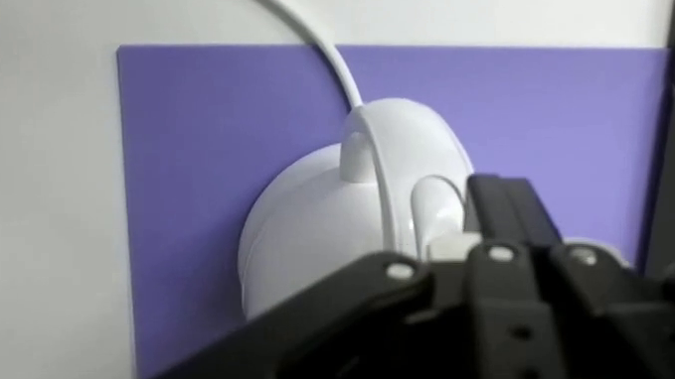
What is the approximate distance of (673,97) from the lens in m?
0.401

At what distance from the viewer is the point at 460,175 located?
0.760 ft

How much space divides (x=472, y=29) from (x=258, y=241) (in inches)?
6.14

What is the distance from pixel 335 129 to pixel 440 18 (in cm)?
8.0

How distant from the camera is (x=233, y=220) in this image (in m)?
0.402

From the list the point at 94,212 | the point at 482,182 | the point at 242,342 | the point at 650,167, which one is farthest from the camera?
the point at 650,167

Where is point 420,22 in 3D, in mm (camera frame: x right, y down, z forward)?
(43, -87, 371)

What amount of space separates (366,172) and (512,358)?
0.235 m

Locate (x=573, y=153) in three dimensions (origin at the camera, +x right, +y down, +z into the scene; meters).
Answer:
(0.135, -0.021, 0.411)

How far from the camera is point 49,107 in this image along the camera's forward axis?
365mm

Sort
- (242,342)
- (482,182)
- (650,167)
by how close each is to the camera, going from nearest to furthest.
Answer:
(242,342) → (482,182) → (650,167)

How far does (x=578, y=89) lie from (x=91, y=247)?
0.910ft

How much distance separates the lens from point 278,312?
112mm

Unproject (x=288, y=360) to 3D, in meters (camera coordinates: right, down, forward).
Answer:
(-0.006, 0.023, 0.100)

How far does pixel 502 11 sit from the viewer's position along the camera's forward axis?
37.5cm

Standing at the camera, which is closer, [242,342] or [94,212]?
[242,342]

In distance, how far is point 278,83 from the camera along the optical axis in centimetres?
37.4

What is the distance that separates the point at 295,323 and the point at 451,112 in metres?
0.298

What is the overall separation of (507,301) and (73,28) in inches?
11.86

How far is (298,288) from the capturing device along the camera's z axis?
0.295 metres

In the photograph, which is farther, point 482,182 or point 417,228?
point 417,228

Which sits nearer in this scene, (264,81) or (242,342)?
(242,342)

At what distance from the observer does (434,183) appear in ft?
0.751
